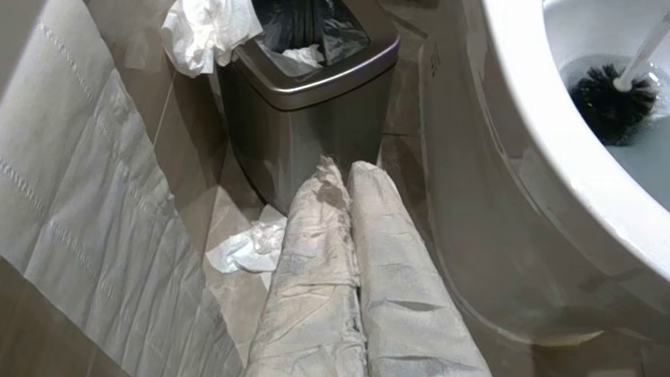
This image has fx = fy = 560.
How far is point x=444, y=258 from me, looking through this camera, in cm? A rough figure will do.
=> 81 centimeters.
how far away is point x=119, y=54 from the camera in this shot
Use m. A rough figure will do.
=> 0.49 meters.
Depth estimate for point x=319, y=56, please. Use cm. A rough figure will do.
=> 80 centimeters.
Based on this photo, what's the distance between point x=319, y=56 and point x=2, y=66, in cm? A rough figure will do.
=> 64 centimeters.
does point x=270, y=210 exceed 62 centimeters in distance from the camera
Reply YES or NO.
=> YES.
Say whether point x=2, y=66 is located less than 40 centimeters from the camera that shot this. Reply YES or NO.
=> YES.
